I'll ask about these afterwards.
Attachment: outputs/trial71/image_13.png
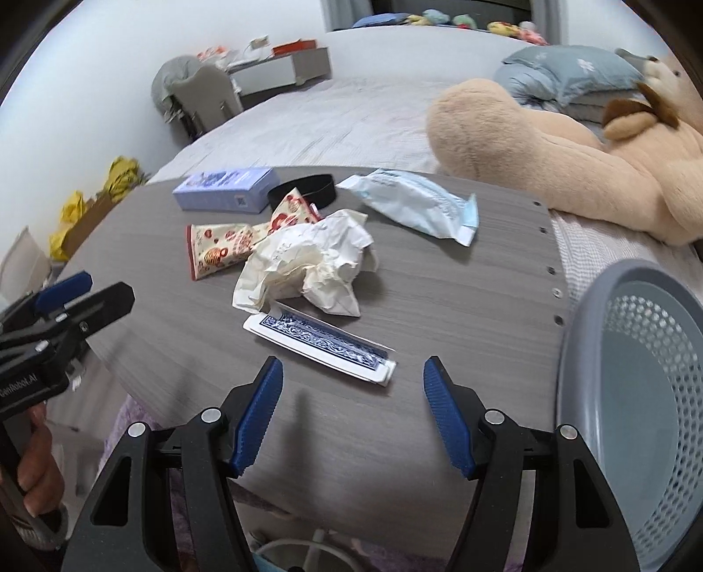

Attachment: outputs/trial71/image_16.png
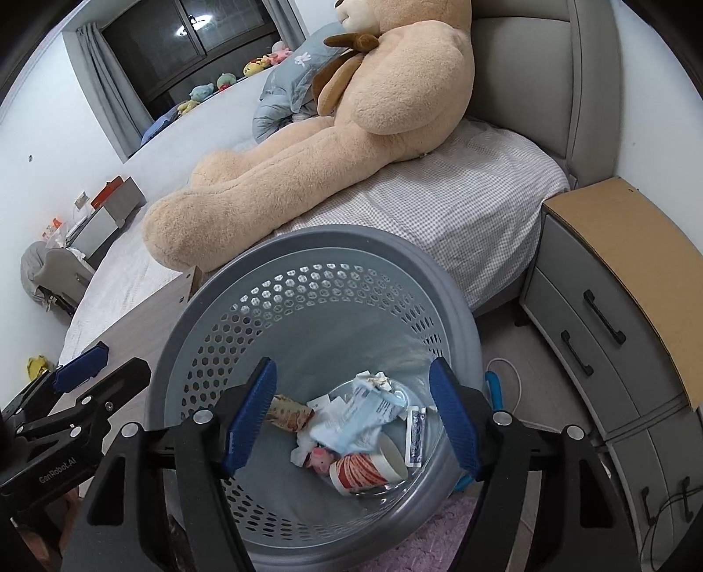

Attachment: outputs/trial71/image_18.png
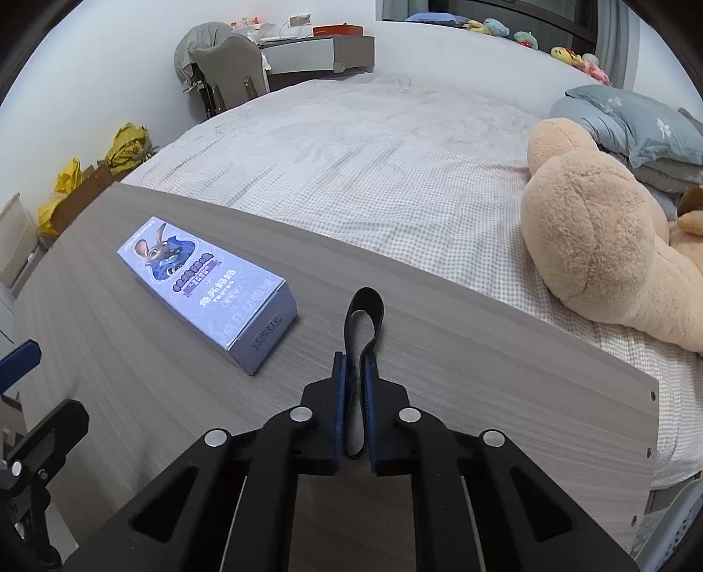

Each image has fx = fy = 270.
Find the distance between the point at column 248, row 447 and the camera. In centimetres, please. It's about 6.8 centimeters away.
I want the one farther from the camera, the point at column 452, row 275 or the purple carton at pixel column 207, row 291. The point at column 452, row 275 sits farther back.
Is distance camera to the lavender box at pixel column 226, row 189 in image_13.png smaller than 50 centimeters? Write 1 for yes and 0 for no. 1
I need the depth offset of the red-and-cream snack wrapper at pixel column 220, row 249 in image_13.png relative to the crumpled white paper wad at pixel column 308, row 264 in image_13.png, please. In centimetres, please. About 3.9 centimeters further away.
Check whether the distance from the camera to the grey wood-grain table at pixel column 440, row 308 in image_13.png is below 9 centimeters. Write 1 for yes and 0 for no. 0
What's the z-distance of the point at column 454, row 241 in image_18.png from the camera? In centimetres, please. Looks like 32.3 centimeters.
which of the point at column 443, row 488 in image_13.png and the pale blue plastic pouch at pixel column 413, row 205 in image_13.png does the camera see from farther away the pale blue plastic pouch at pixel column 413, row 205 in image_13.png
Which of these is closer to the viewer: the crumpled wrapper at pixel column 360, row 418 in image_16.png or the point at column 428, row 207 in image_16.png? The crumpled wrapper at pixel column 360, row 418 in image_16.png.
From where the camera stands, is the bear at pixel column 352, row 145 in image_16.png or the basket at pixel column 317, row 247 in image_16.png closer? The nearer one is the basket.
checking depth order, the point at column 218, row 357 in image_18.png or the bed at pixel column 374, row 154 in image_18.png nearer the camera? The point at column 218, row 357 in image_18.png, I think.
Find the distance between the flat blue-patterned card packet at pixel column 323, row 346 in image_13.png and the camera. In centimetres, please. Depth: 14.1 centimeters.
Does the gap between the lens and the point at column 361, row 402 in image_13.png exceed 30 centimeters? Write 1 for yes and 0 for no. 0
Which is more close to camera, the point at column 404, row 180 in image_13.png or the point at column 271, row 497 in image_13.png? The point at column 271, row 497 in image_13.png is nearer.
